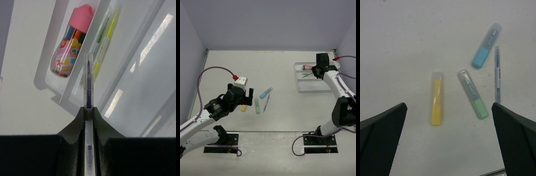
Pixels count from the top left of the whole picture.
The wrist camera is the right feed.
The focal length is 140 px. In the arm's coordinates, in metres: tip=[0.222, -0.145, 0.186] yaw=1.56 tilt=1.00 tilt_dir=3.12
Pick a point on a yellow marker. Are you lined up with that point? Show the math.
Yellow marker: at (436, 98)
Going straight down, the gripper lands at: (449, 112)
Gap right in the picture ≈ -0.028 m
Gap up in the picture ≈ 0.030 m
Picture right, in the arm's axes = (cos(yaw), sin(yaw)) = (cos(1.56), sin(1.56)) = (0.011, 1.000)
Picture up, in the arm's axes = (-sin(yaw), cos(yaw)) = (-1.000, 0.011)
Move = gap right * picture right + gap up * picture up = -0.028 * (0.011, 1.000) + 0.030 * (-1.000, 0.011) = (-0.030, -0.028) m
New position = tip + move = (0.222, -0.145) + (-0.030, -0.028) = (0.192, -0.173) m
Distance to move = sqrt((-0.030)^2 + (-0.028)^2) = 0.041 m
Lined up (within 0.02 m)? 0.041 >= 0.02, so no
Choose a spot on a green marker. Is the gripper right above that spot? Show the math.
Green marker: at (473, 94)
Going straight down, the gripper lands at: (449, 112)
Gap right in the picture ≈ 0.052 m
Gap up in the picture ≈ 0.039 m
Picture right, in the arm's axes = (cos(yaw), sin(yaw)) = (cos(1.56), sin(1.56)) = (0.011, 1.000)
Picture up, in the arm's axes = (-sin(yaw), cos(yaw)) = (-1.000, 0.011)
Move = gap right * picture right + gap up * picture up = 0.052 * (0.011, 1.000) + 0.039 * (-1.000, 0.011) = (-0.038, 0.052) m
New position = tip + move = (0.222, -0.145) + (-0.038, 0.052) = (0.184, -0.093) m
Distance to move = sqrt((-0.038)^2 + 0.052^2) = 0.064 m
Lined up (within 0.02 m)? 0.064 >= 0.02, so no
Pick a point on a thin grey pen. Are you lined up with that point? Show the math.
Thin grey pen: at (497, 73)
Going straight down, the gripper lands at: (449, 112)
Gap right in the picture ≈ 0.112 m
Gap up in the picture ≈ 0.090 m
Picture right, in the arm's axes = (cos(yaw), sin(yaw)) = (cos(1.56), sin(1.56)) = (0.011, 1.000)
Picture up, in the arm's axes = (-sin(yaw), cos(yaw)) = (-1.000, 0.011)
Move = gap right * picture right + gap up * picture up = 0.112 * (0.011, 1.000) + 0.090 * (-1.000, 0.011) = (-0.089, 0.113) m
New position = tip + move = (0.222, -0.145) + (-0.089, 0.113) = (0.133, -0.032) m
Distance to move = sqrt((-0.089)^2 + 0.113^2) = 0.144 m
Lined up (within 0.02 m)? 0.144 >= 0.02, so no
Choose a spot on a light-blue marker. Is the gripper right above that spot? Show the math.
Light-blue marker: at (486, 45)
Going straight down, the gripper lands at: (449, 112)
Gap right in the picture ≈ 0.082 m
Gap up in the picture ≈ 0.150 m
Picture right, in the arm's axes = (cos(yaw), sin(yaw)) = (cos(1.56), sin(1.56)) = (0.011, 1.000)
Picture up, in the arm's axes = (-sin(yaw), cos(yaw)) = (-1.000, 0.011)
Move = gap right * picture right + gap up * picture up = 0.082 * (0.011, 1.000) + 0.150 * (-1.000, 0.011) = (-0.149, 0.084) m
New position = tip + move = (0.222, -0.145) + (-0.149, 0.084) = (0.073, -0.061) m
Distance to move = sqrt((-0.149)^2 + 0.084^2) = 0.171 m
Lined up (within 0.02 m)? 0.171 >= 0.02, so no
